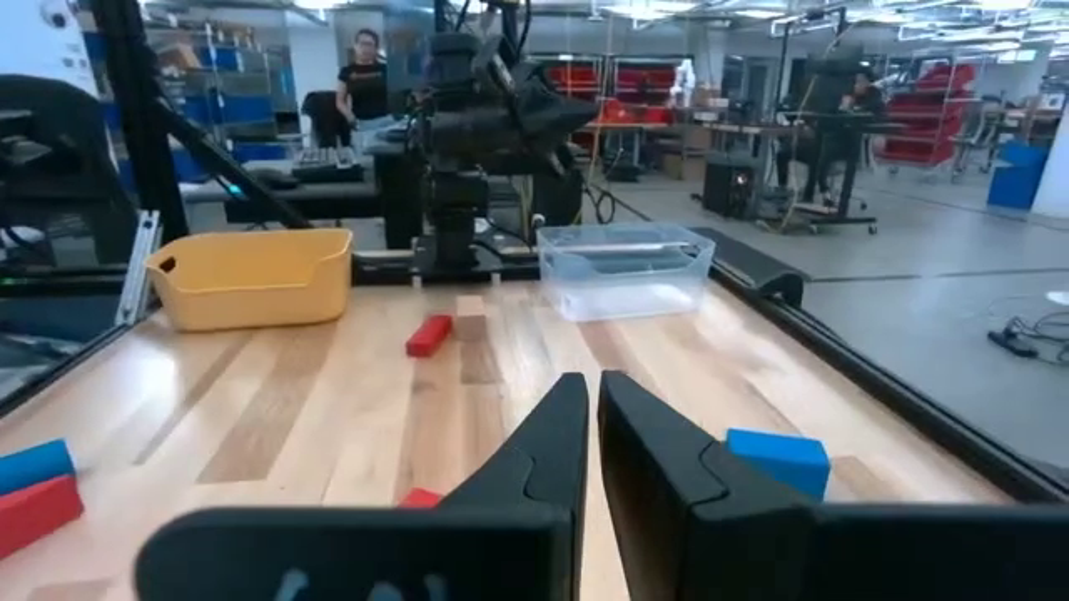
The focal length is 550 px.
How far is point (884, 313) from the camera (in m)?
3.064
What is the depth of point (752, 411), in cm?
45.2
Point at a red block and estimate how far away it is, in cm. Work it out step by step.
Location: (39, 508)
Opposite edges: (26, 487), (43, 535)
Apparent size = √((43 - 26)² + (535 - 487)²) = 51 px
Real size ≈ 3.0 cm
Depth = focal length · real size / apparent size = 550 · 3.0 / 51 = 32.4 cm
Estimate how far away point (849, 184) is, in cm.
462.3
